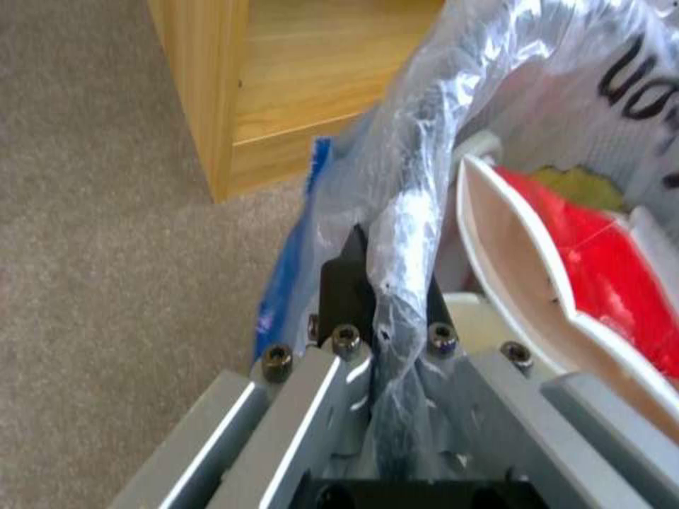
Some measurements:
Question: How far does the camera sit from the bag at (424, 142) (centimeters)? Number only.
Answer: 11.7

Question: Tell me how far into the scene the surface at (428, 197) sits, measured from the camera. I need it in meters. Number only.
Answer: 0.114

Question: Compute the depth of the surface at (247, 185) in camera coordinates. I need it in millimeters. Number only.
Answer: 491

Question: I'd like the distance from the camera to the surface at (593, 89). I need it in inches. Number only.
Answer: 6.0

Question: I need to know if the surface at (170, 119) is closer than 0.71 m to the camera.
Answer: Yes.

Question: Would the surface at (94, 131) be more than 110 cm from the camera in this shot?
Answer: No.

